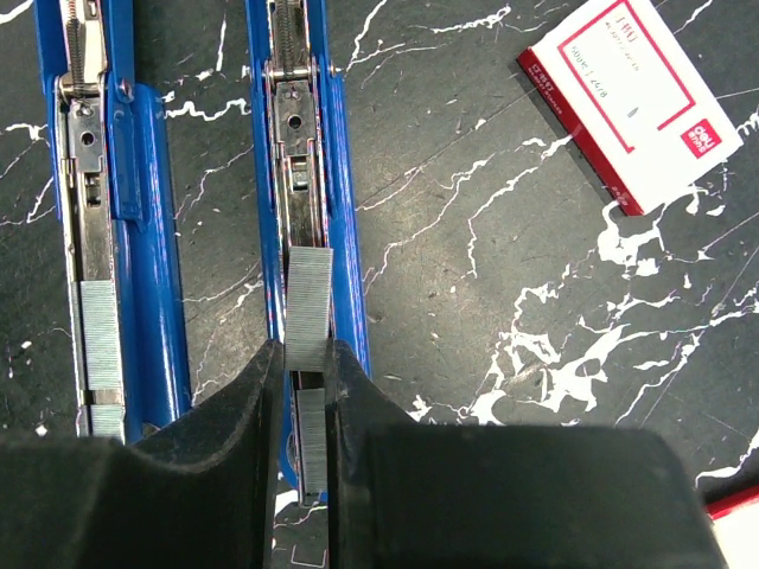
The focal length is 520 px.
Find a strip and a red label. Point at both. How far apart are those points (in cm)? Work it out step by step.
Strip: at (101, 344), depth ≈ 16.4 cm
Red label: at (701, 139), depth ≈ 16.7 cm
Difference across the image ≈ 20.6 cm
Depth difference = 16.7 - 16.4 = 0.3 cm
Straight-line distance = √(difference across the image² + depth difference²) = √(20.6² + 0.3²) = 20.6 cm
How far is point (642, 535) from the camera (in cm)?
3.0
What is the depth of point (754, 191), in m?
0.179
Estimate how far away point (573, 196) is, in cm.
18.1
